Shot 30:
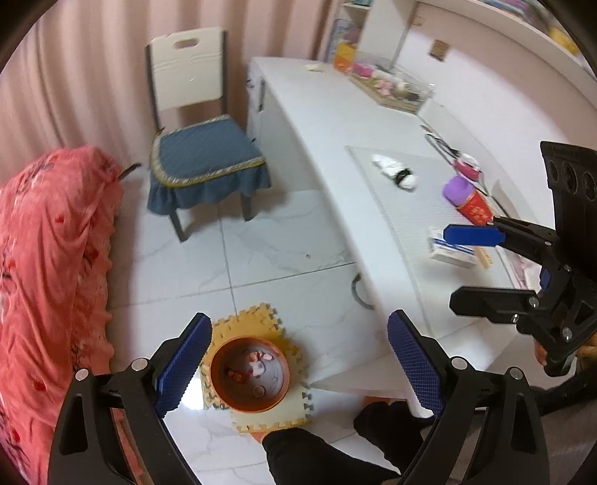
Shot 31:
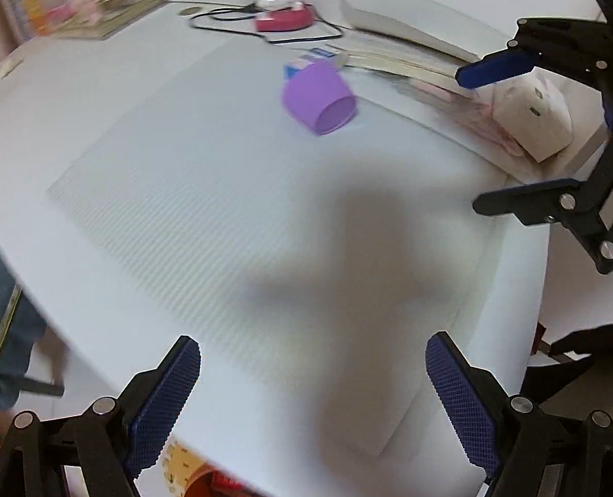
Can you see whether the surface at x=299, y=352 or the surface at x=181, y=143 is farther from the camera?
The surface at x=181, y=143.
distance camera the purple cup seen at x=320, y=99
Roughly 0.278 meters.
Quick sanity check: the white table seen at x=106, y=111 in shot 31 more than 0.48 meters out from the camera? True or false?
False.
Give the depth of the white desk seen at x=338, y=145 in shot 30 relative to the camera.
Roughly 0.471 meters.
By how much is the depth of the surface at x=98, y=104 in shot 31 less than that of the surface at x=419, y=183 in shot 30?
0.116 meters.
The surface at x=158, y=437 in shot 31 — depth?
Roughly 0.073 meters.
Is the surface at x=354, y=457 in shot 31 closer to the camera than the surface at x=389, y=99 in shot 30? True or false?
True.
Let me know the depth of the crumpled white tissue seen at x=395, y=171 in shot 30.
Roughly 0.410 meters.
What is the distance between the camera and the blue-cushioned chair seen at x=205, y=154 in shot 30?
Roughly 0.825 meters.
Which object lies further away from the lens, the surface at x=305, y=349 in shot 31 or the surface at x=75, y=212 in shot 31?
The surface at x=75, y=212 in shot 31.
